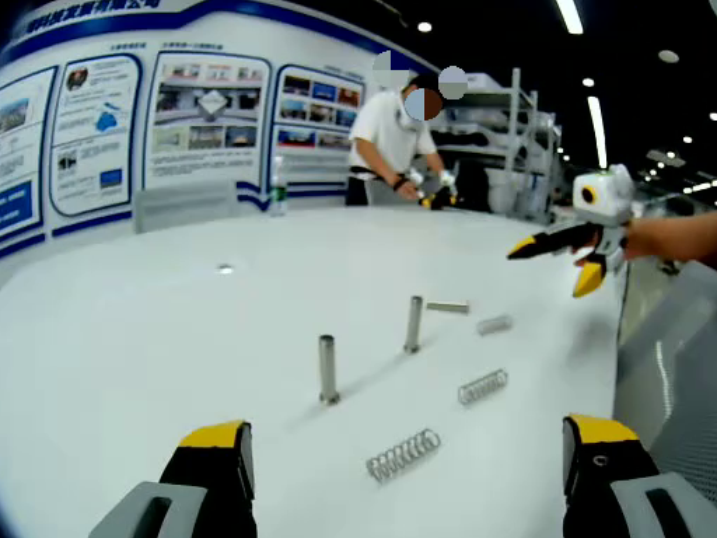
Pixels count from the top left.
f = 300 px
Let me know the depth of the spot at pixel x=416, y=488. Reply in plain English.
The spot at pixel x=416, y=488 has a depth from the camera of 14.3 cm.
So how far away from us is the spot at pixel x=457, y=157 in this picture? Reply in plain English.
The scene depth at the spot at pixel x=457, y=157 is 241.4 cm.
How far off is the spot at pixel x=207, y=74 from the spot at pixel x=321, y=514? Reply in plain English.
The spot at pixel x=321, y=514 and the spot at pixel x=207, y=74 sit about 239.1 cm from each other.
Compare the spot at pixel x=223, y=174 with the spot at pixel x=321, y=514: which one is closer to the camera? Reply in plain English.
When the spot at pixel x=223, y=174 and the spot at pixel x=321, y=514 are compared by distance to the camera, the closer is the spot at pixel x=321, y=514.
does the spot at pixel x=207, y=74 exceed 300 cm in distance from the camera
no
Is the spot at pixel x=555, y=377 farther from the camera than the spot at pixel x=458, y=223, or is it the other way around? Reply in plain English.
Looking at the spot at pixel x=555, y=377 and the spot at pixel x=458, y=223, the one further back is the spot at pixel x=458, y=223.
